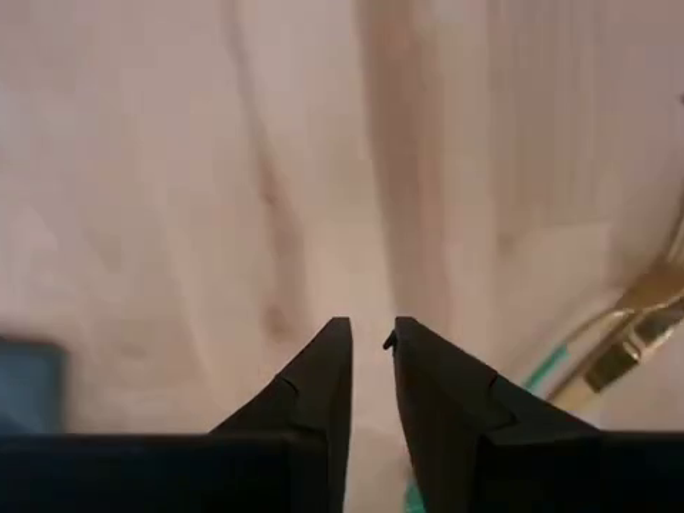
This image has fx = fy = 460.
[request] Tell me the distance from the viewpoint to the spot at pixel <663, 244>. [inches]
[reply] 7.8
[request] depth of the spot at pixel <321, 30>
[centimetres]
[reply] 17.2
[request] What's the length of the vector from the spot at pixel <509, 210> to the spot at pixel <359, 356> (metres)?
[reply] 0.094
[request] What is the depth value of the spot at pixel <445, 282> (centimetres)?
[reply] 20.5
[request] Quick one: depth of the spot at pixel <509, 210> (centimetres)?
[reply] 19.4
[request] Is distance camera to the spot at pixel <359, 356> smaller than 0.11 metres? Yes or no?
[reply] No
